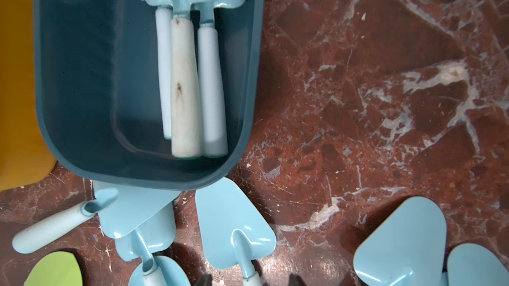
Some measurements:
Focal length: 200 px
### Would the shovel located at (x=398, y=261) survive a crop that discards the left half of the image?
yes

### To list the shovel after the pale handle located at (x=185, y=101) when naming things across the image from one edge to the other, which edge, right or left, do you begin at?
left

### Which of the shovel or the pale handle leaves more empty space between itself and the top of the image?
the shovel

